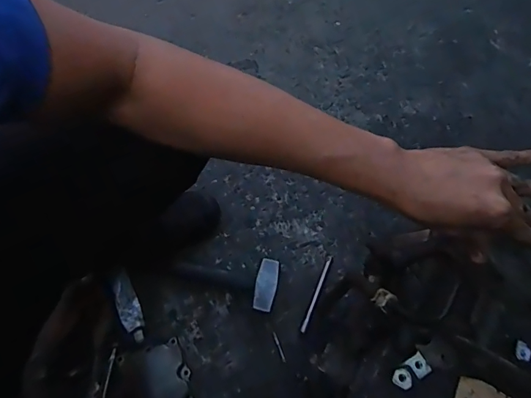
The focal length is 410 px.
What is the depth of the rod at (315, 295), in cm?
76.6
